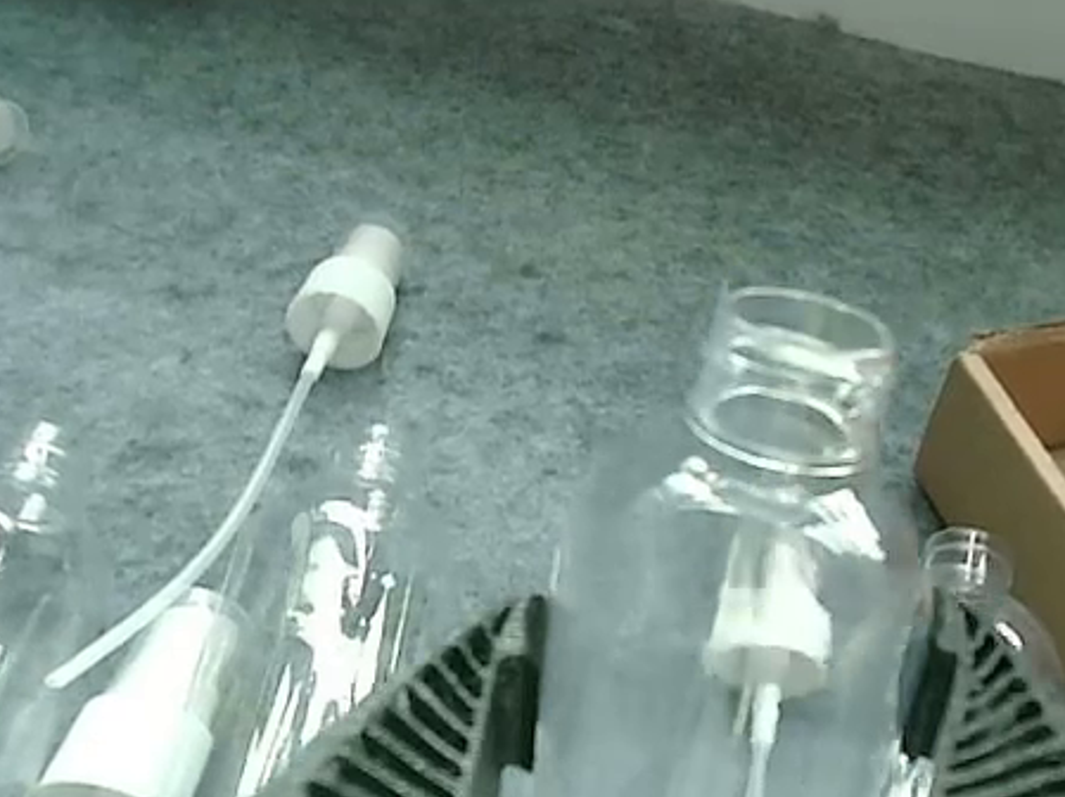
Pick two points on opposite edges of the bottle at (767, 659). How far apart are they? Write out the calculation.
Physical size ≈ 4.1 cm
Edge pixels: (554, 618), (896, 685)
Apparent size = √((896 − 554)² + (685 − 618)²) = 349 px
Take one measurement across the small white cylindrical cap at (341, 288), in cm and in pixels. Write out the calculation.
Physical size ≈ 2.1 cm
Edge pixels: (311, 273), (392, 313)
Apparent size = √((392 − 311)² + (313 − 273)²) = 90 px
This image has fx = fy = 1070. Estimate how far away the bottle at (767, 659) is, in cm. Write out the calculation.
Distance from the camera = focal length × physical size ÷ apparent size = 1070 × 4.1 ÷ 349 = 12.6 cm
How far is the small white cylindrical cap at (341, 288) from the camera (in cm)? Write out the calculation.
Distance from the camera = focal length × physical size ÷ apparent size = 1070 × 2.1 ÷ 90 = 25.0 cm
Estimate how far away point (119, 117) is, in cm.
32.4
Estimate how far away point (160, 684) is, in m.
0.189
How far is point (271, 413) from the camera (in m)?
0.253
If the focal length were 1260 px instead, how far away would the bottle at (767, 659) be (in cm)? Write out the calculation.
Distance from the camera = focal length × physical size ÷ apparent size = 1260 × 4.1 ÷ 349 = 14.8 cm
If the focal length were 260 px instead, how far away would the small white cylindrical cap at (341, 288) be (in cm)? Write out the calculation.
Distance from the camera = focal length × physical size ÷ apparent size = 260 × 2.1 ÷ 90 = 6.1 cm
